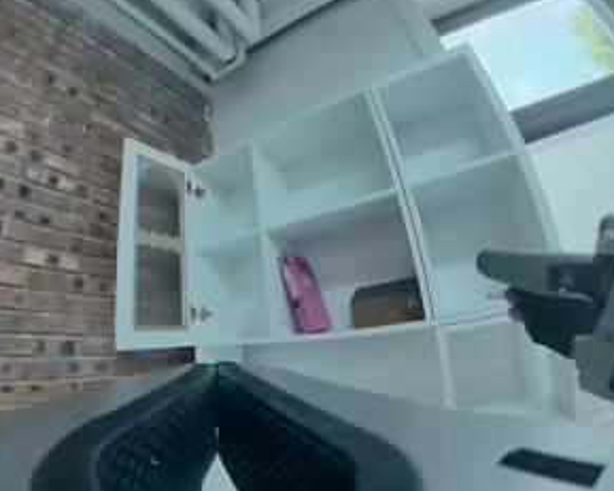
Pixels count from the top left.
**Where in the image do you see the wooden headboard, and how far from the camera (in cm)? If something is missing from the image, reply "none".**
none

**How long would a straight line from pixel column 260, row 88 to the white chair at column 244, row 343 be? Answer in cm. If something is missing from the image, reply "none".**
none

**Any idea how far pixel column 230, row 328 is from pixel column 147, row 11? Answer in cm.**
133.5

